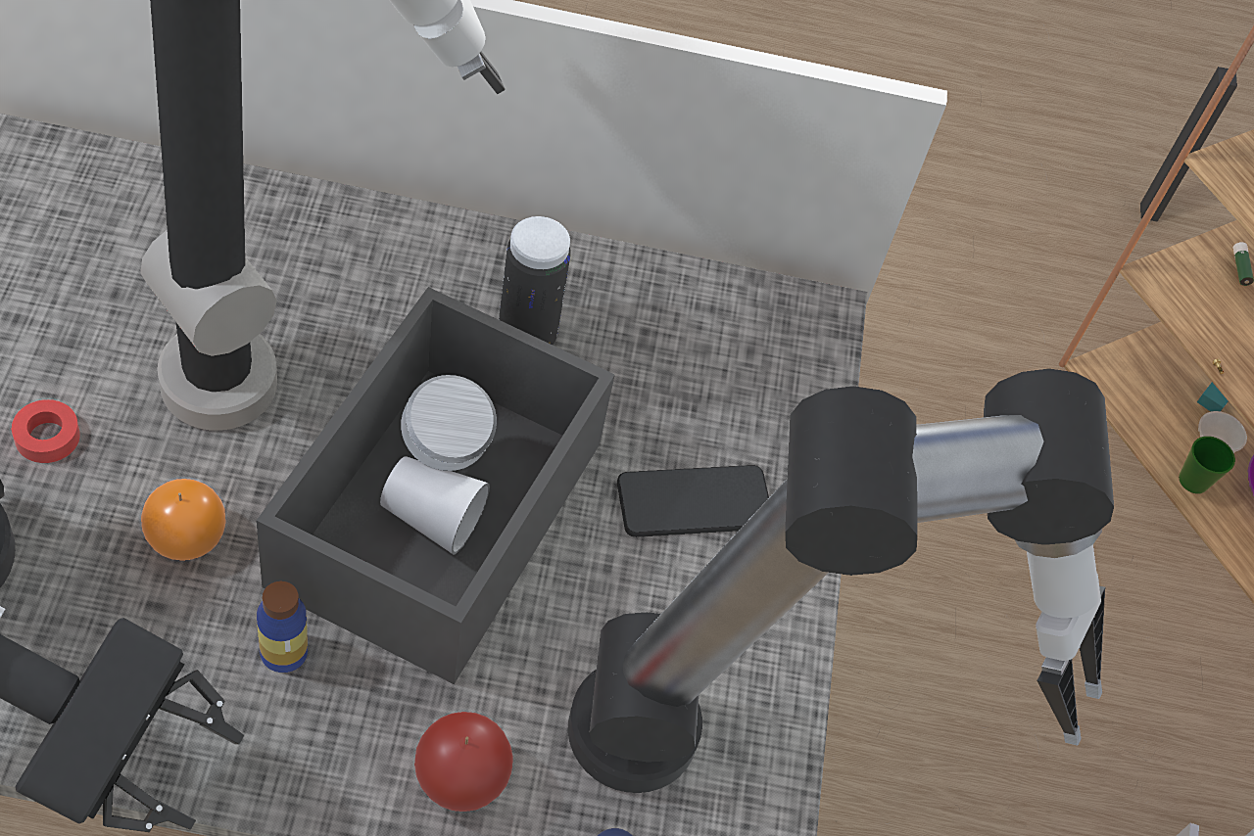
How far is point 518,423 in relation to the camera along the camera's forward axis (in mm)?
1711

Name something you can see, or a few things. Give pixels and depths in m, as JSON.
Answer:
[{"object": "cup", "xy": [435, 501], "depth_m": 1.571}, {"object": "jar", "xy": [536, 277], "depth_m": 1.654}]

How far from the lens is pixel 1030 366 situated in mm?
2810

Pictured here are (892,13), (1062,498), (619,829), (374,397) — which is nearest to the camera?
(1062,498)

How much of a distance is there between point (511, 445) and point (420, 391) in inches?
5.79

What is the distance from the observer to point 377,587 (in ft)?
4.820

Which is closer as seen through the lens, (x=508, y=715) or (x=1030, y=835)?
(x=508, y=715)

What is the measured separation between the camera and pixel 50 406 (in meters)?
1.631

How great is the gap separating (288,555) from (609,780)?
1.122 feet

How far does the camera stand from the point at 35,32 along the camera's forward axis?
178.3 cm

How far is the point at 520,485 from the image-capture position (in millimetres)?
1671

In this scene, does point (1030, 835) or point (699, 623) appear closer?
point (699, 623)

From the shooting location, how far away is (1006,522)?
125.6 centimetres

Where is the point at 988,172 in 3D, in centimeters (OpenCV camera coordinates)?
(64.2, -43.5, 304.8)

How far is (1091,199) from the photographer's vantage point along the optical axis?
304.5cm

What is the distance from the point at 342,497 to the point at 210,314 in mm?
227

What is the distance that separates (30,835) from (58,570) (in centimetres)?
75.8

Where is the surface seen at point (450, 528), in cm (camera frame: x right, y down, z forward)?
(-16.1, 10.0, 156.7)
